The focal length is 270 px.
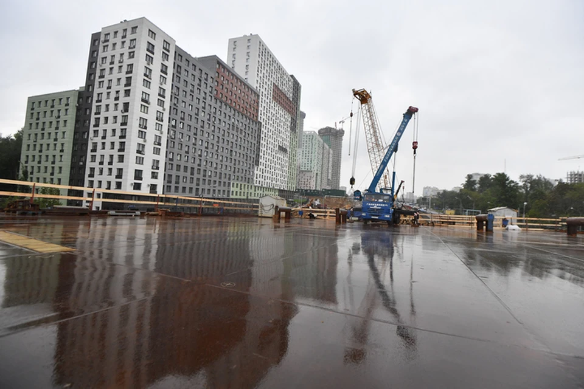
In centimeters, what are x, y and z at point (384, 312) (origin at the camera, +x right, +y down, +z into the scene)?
(113, 144, 327)

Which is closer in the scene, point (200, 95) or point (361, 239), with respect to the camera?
point (361, 239)

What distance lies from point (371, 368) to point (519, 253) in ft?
30.2

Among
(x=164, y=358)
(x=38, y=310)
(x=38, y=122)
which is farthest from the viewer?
(x=38, y=122)

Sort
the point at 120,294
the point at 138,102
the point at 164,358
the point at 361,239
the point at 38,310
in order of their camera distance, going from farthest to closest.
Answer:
the point at 138,102 > the point at 361,239 > the point at 120,294 > the point at 38,310 > the point at 164,358

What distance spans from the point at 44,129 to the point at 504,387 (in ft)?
283

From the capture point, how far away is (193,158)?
65.4 metres

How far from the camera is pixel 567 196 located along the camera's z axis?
185ft

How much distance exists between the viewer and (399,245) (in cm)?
952

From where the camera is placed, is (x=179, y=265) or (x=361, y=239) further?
(x=361, y=239)

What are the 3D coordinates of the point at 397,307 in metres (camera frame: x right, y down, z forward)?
(1.37, 1.46, 3.46)

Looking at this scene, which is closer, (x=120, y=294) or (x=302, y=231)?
(x=120, y=294)

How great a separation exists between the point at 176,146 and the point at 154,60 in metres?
17.3

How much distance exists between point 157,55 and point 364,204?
5321cm

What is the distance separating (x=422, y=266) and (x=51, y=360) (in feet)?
20.4

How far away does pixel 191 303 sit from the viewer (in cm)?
327

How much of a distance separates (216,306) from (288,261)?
288cm

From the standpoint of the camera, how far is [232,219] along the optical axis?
847 inches

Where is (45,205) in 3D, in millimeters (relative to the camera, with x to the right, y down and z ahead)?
(-25433, 1098, 27594)

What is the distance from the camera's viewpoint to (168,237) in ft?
28.7

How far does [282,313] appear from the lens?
123 inches

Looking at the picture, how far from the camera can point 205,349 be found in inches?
89.0

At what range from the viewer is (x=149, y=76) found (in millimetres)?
52500
